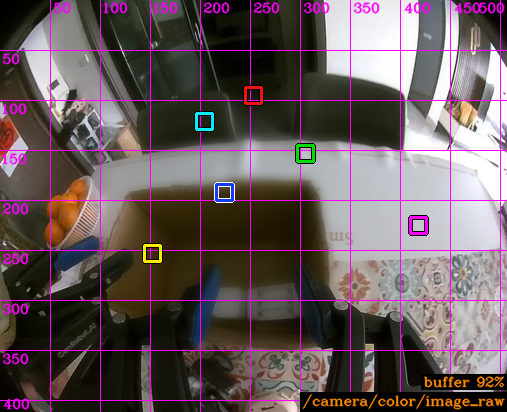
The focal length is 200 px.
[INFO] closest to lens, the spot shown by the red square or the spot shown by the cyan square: spot shown by the cyan square
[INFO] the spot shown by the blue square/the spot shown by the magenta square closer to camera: spot shown by the blue square
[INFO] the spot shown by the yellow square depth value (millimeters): 265
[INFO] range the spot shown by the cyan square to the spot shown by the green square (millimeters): 291
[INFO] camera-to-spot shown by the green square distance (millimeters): 421
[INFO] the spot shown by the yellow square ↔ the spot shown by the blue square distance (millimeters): 162
